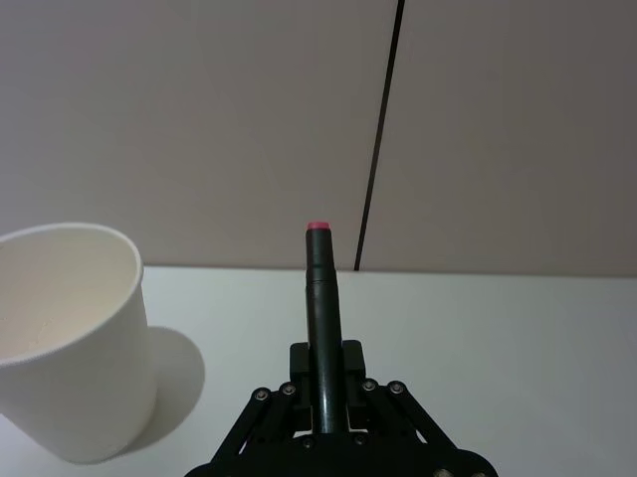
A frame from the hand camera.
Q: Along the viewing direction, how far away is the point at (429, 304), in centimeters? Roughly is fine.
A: About 31 cm from the camera.
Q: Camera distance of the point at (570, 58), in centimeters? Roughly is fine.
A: The depth is 23 cm.
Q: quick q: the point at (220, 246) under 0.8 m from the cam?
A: Yep.
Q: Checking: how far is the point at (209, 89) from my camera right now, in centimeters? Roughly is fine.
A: About 24 cm.
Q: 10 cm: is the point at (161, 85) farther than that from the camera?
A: Yep.
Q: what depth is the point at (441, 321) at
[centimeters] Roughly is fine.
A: 30 cm from the camera.
